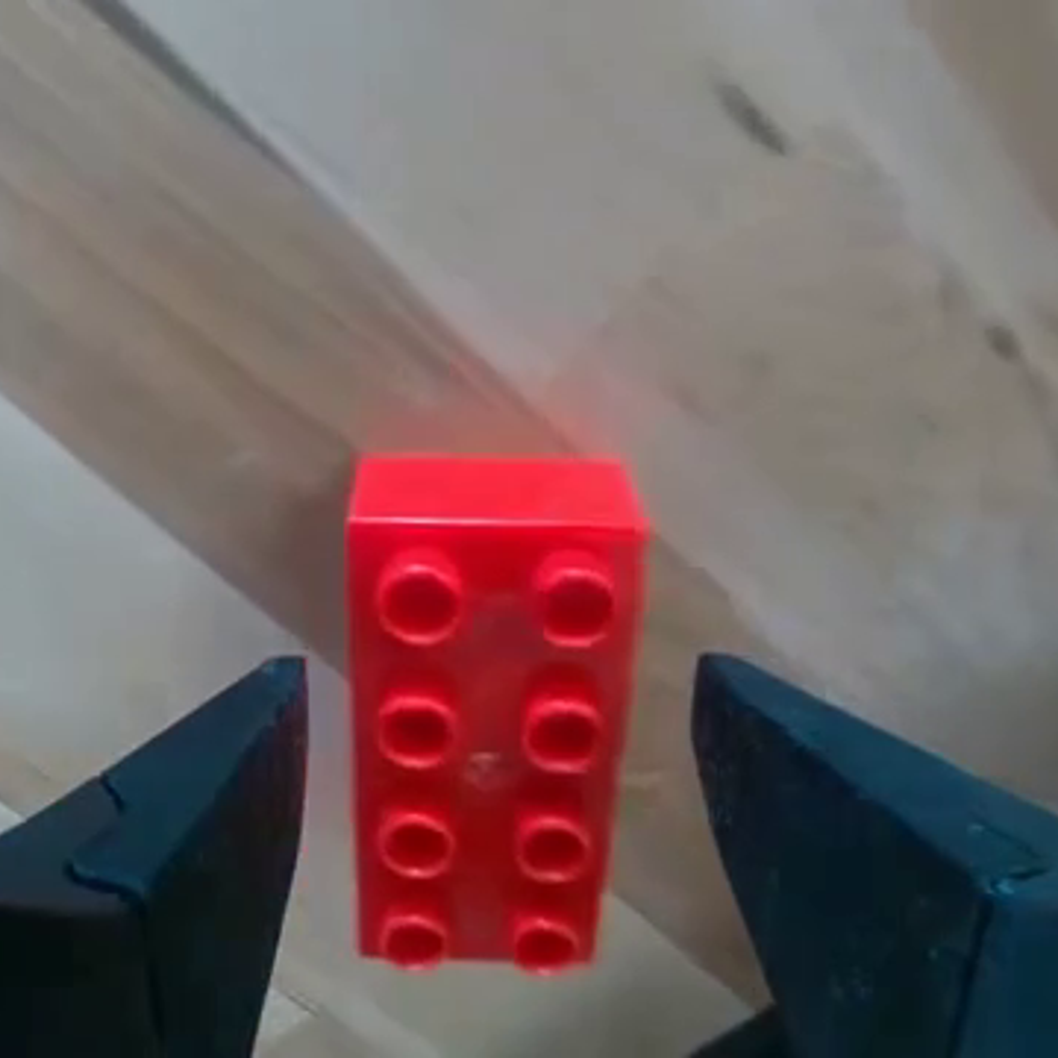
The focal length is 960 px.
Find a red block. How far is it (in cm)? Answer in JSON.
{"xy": [489, 747], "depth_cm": 10.8}
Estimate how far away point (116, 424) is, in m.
0.119
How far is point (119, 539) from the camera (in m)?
0.125
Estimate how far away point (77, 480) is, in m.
0.121
